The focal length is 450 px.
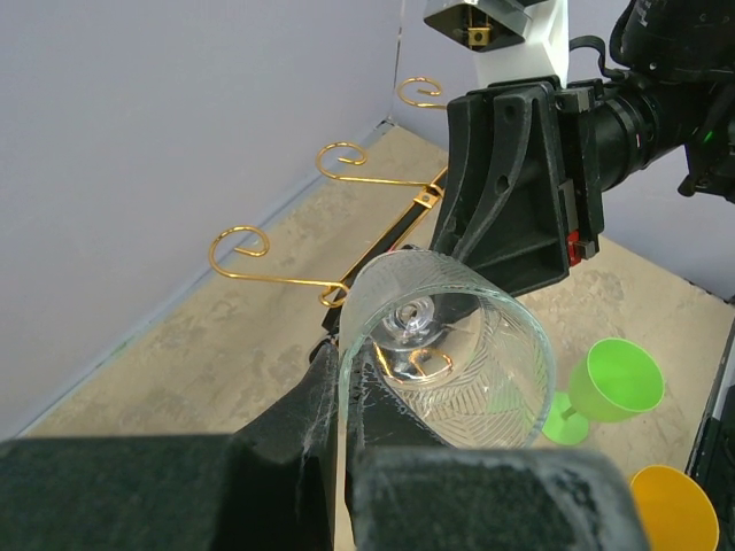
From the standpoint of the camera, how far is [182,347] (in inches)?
25.01

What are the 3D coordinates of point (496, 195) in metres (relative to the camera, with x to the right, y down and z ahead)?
(0.061, -0.041, 0.221)

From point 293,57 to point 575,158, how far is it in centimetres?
53.7

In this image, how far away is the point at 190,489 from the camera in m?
0.031

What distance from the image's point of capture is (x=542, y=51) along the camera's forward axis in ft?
0.700

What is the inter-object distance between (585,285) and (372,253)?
0.491 m

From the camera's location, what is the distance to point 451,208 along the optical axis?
0.247 metres

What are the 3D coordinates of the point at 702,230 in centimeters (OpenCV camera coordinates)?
(54.2, -8.1, 72.7)

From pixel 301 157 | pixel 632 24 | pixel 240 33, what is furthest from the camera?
pixel 301 157

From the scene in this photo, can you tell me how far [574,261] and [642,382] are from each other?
1.121 ft

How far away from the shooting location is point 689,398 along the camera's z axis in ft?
2.122

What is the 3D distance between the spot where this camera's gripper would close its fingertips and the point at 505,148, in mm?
133

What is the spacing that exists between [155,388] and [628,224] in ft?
2.688

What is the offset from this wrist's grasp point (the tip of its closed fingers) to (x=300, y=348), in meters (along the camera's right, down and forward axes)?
(-0.097, 0.075, 0.498)

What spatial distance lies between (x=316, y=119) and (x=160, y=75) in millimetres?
312

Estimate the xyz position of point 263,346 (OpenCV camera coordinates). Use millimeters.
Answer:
(-158, 96, 645)

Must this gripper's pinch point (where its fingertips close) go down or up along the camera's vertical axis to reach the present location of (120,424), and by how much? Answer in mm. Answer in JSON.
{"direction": "down", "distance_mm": 162}

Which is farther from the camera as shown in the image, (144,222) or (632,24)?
(144,222)

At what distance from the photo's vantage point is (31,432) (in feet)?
1.835

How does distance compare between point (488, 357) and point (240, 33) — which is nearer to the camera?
point (488, 357)

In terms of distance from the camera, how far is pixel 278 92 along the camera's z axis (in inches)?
25.60

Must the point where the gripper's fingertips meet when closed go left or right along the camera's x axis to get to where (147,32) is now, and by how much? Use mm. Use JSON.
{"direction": "left", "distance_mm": 221}

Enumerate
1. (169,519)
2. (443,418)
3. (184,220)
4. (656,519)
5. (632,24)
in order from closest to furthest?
(169,519) → (443,418) → (632,24) → (656,519) → (184,220)

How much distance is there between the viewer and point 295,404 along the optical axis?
3.66 inches

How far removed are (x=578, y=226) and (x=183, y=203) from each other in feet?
1.730

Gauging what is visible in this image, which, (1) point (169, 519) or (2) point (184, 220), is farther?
(2) point (184, 220)

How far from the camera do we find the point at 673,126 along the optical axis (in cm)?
24.6
